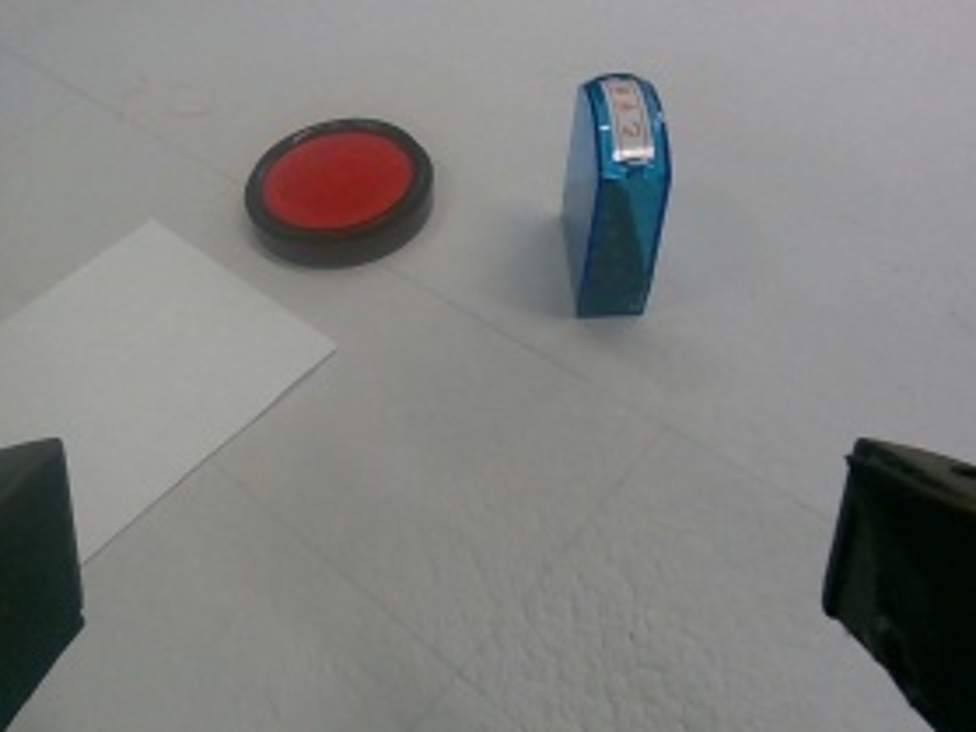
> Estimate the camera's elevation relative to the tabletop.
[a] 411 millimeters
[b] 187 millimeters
[b] 187 millimeters
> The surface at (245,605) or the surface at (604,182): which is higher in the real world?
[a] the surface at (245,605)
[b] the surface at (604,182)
[b] the surface at (604,182)
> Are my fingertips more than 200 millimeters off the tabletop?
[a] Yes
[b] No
[b] No
